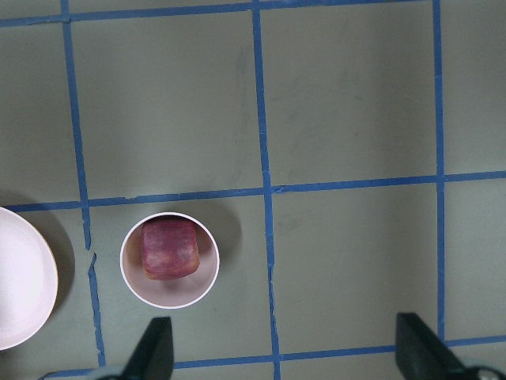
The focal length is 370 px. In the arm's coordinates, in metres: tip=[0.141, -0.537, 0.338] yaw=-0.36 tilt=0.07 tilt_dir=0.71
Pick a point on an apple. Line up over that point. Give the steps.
Apple: pixel (169, 251)
Spot straight below the gripper: (257, 224)
Offset right in the image ≈ -0.106 m
Offset up in the image ≈ -0.020 m
Image right, in the arm's axes = (cos(yaw), sin(yaw)) = (cos(-0.36), sin(-0.36)) = (0.936, -0.352)
Image up, in the arm's axes = (-sin(yaw), cos(yaw)) = (0.352, 0.936)
Move = offset right * image right + offset up * image up = -0.106 * (0.936, -0.352) + (-0.020) * (0.352, 0.936) = (-0.106, 0.019) m
Goal = tip + move = (0.141, -0.537) + (-0.106, 0.019) = (0.035, -0.518) m
Distance to move = sqrt((-0.106)^2 + 0.019^2) = 0.108 m
Lined up before the move (within 0.02 m)? 0.108 >= 0.02, so no
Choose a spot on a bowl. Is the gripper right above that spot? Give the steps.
Bowl: pixel (204, 283)
Spot straight below the gripper: (257, 224)
Offset right in the image ≈ -0.070 m
Offset up in the image ≈ -0.070 m
Image right, in the arm's axes = (cos(yaw), sin(yaw)) = (cos(-0.36), sin(-0.36)) = (0.936, -0.352)
Image up, in the arm's axes = (-sin(yaw), cos(yaw)) = (0.352, 0.936)
Move = offset right * image right + offset up * image up = -0.070 * (0.936, -0.352) + (-0.070) * (0.352, 0.936) = (-0.090, -0.041) m
Goal = tip + move = (0.141, -0.537) + (-0.090, -0.041) = (0.051, -0.578) m
Distance to move = sqrt((-0.090)^2 + (-0.041)^2) = 0.099 m
Lined up (within 0.02 m)? 0.099 >= 0.02, so no
